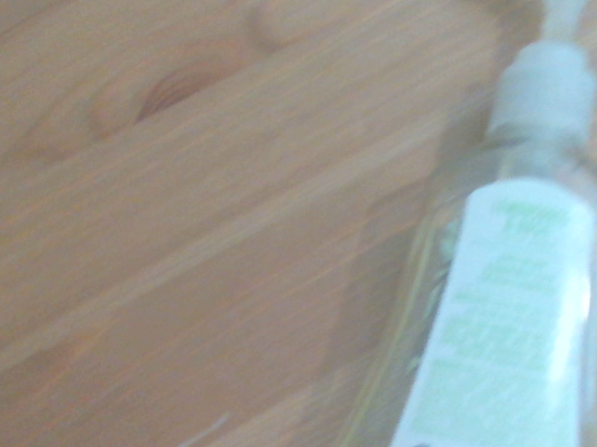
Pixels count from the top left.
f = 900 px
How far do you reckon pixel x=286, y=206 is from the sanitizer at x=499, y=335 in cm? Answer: 7.9 cm
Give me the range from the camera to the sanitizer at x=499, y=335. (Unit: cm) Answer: 23.3 cm
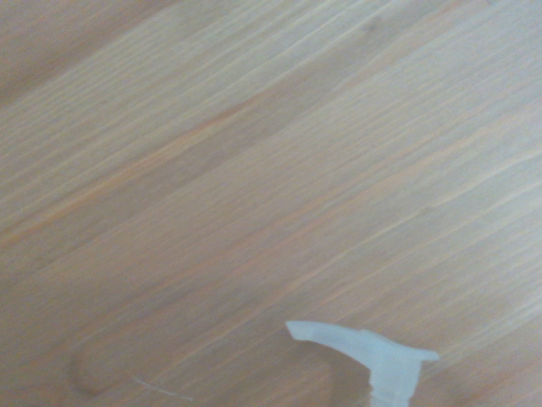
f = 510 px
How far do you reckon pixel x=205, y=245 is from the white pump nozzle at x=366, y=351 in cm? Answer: 6.5 cm
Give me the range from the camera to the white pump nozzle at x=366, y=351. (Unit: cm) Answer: 16.8 cm
